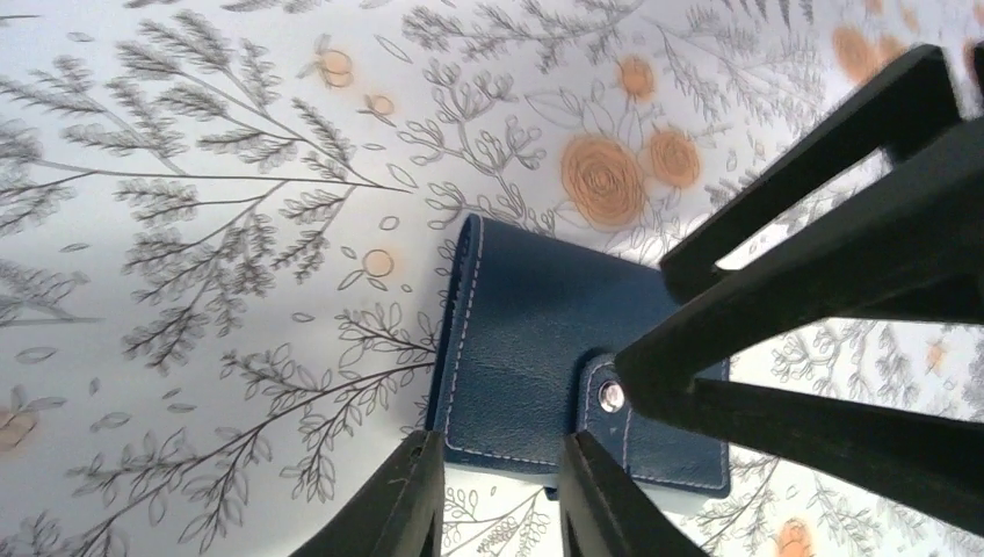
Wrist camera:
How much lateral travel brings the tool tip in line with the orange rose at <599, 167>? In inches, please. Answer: It comes to 1.5 in right.
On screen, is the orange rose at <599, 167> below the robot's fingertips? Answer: No.
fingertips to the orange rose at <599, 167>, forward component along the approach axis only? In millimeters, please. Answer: 129 mm more.
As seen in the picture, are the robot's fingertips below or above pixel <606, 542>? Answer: In the picture, the robot's fingertips are above pixel <606, 542>.
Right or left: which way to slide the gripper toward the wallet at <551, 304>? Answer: Easy: right.
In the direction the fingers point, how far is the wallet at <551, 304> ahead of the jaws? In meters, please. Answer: 0.066 m ahead.
